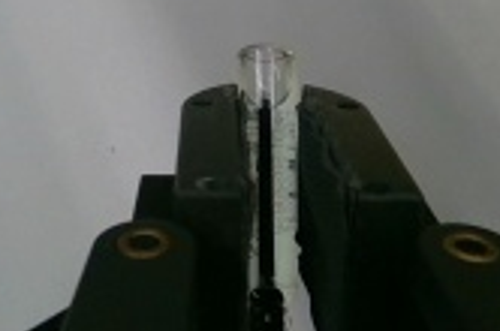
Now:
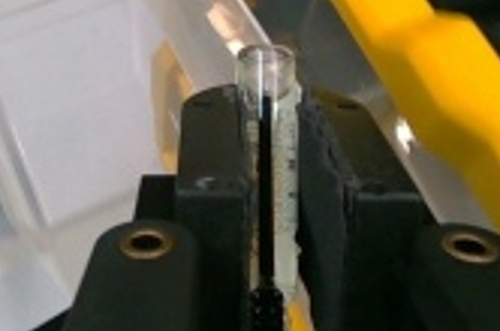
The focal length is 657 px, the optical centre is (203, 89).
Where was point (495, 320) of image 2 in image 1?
on the gripper
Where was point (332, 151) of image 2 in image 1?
on the gripper
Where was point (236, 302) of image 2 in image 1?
on the gripper
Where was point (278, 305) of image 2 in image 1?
on the gripper
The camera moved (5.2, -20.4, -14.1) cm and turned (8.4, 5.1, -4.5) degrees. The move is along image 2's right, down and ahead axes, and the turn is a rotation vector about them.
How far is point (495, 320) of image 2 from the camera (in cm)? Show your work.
Same point in image 1: it moves with the camera, so can't triangulate
Depth by eye ≈ 5.8 cm
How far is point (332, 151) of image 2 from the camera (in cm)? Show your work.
Same point in image 1: it moves with the camera, so can't triangulate
Depth by eye ≈ 8.2 cm
